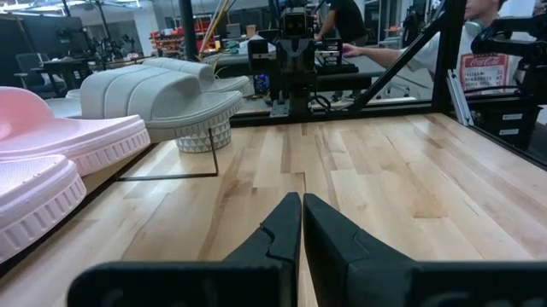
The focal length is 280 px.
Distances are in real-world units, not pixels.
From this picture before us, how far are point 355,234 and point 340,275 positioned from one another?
0.045 ft

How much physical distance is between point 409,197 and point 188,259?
0.256 metres

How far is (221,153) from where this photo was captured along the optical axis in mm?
464

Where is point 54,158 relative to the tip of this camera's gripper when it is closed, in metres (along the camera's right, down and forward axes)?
(-0.147, -0.018, 0.059)

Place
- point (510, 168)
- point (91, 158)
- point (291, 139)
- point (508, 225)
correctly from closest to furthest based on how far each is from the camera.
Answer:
point (91, 158) < point (508, 225) < point (510, 168) < point (291, 139)

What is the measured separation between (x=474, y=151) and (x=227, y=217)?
358mm

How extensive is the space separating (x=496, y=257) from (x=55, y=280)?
41.7cm

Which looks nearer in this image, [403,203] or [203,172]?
[403,203]

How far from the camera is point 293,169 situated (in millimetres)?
401

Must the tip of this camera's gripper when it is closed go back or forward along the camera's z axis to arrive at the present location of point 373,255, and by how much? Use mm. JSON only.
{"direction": "back", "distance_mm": 50}

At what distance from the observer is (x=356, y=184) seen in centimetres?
35.6

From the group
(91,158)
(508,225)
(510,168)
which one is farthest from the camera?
(510,168)

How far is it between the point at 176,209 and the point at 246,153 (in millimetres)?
151

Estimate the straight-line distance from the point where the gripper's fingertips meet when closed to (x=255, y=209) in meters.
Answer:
0.231

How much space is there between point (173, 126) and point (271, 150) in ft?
0.560

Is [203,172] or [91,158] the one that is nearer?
[91,158]

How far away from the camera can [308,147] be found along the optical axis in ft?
1.487

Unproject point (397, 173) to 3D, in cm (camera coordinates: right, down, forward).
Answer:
(16.1, 2.3, 36.8)

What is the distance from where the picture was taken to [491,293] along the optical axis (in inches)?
1.41

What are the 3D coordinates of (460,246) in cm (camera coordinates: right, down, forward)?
(17.7, 8.7, 26.3)

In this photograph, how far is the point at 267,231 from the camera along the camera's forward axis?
72mm

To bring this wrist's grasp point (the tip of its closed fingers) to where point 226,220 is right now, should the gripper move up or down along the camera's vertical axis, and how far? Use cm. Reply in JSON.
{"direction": "down", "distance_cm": 5.6}

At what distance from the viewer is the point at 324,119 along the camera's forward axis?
0.560 metres

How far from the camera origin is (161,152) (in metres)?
0.491

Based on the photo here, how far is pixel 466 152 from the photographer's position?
39.4 cm

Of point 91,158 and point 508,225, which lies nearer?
point 91,158

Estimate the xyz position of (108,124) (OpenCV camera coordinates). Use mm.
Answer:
(-143, -28, 236)
